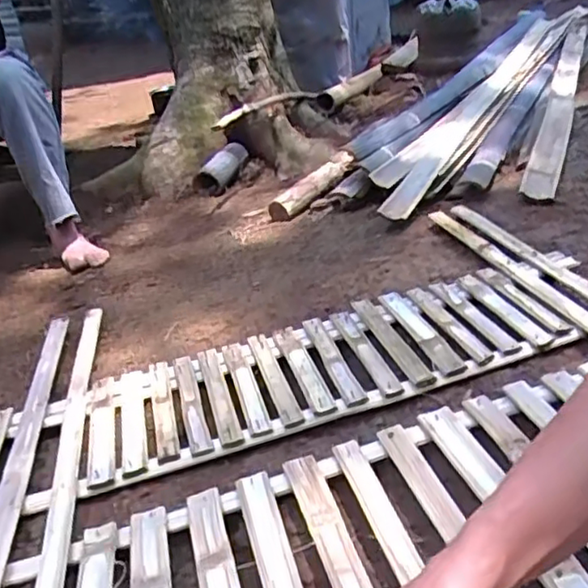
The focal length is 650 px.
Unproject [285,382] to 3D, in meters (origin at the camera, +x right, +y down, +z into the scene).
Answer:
(-0.011, 0.115, 0.849)

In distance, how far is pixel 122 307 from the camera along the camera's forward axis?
1.186 metres

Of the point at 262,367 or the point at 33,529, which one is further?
the point at 262,367

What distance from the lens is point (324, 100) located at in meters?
1.941

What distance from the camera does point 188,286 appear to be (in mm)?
1207

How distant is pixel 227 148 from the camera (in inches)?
77.13

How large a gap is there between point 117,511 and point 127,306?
1.761ft

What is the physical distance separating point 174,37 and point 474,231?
111.6 cm

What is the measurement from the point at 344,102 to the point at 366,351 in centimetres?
136.8

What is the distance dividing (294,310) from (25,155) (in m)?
0.750

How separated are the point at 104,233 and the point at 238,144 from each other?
53.7 cm

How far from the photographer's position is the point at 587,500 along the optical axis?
14.56 inches

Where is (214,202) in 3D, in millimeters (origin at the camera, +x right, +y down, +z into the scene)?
(-215, -249, 1739)

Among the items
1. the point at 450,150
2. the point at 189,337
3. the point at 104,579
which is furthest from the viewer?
the point at 450,150

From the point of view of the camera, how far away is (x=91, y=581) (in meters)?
0.598

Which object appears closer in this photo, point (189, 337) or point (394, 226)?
point (189, 337)

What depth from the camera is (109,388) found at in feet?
2.905

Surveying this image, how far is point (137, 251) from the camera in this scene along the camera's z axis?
4.938 ft

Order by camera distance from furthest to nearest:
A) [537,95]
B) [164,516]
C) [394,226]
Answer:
[537,95]
[394,226]
[164,516]

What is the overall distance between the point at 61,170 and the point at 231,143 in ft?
2.285

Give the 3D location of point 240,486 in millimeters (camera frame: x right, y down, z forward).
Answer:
(-54, 194, 663)

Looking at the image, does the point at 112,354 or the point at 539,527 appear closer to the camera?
the point at 539,527

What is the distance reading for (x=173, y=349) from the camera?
972mm
